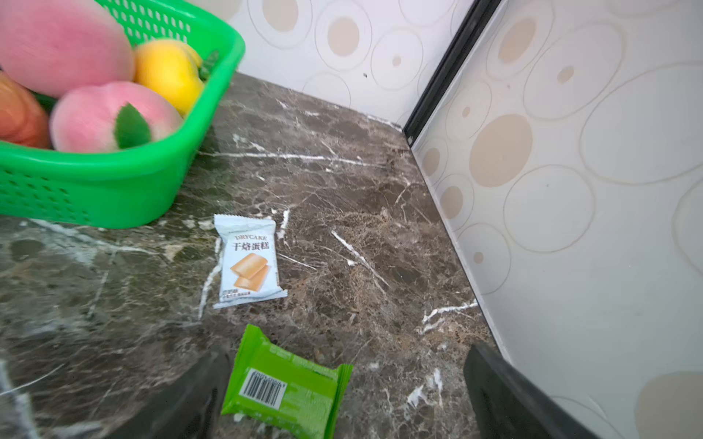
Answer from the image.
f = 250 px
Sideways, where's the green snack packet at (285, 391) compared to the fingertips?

Probably 44 mm to the left.

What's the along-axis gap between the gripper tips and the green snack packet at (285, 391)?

That'd be 34 mm.

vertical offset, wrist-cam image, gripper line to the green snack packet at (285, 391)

Roughly 80 mm down.

